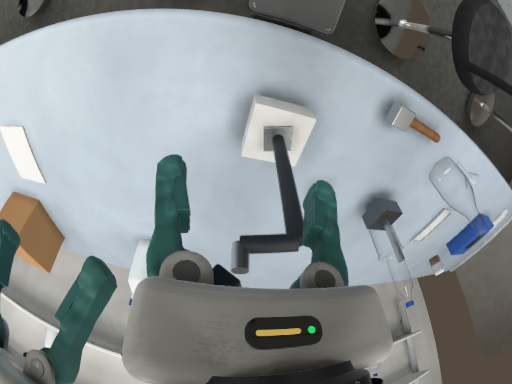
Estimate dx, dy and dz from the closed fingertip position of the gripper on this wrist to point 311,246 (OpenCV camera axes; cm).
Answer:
(3.2, 3.4, -2.2)

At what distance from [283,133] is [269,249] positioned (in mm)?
218

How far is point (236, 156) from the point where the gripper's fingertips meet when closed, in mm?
346

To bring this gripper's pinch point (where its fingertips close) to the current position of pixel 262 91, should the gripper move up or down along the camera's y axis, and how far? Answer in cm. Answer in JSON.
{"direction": "up", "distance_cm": 18.0}

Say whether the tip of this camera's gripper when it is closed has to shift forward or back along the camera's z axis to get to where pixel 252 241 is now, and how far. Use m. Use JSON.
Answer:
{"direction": "forward", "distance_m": 0.081}

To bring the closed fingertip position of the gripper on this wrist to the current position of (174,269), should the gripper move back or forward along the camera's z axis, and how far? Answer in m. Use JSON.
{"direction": "back", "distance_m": 0.063}

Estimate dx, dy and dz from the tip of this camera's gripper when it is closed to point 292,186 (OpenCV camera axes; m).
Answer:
(0.050, -0.001, 0.135)

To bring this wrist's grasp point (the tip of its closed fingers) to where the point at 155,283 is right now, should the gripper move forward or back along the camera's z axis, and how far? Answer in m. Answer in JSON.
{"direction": "back", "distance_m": 0.081}

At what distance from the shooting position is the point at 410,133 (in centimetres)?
40.6

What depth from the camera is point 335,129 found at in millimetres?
411

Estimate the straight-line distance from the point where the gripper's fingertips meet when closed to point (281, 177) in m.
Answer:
0.156

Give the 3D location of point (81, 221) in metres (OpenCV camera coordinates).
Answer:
(-0.717, 0.121, 0.637)

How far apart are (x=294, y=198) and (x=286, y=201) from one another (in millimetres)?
10

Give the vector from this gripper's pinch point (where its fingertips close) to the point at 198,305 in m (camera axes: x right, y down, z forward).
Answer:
(-0.009, 0.032, -0.082)

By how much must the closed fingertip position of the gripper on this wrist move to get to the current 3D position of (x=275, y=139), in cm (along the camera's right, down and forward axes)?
(3.7, -8.2, 21.8)

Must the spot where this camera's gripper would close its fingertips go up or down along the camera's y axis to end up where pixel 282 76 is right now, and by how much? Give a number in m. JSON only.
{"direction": "up", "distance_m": 0.202}

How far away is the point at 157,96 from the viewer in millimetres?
346

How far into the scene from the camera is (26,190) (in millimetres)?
499

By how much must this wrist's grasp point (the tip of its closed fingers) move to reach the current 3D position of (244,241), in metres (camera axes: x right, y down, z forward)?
(-0.007, 0.056, 0.081)
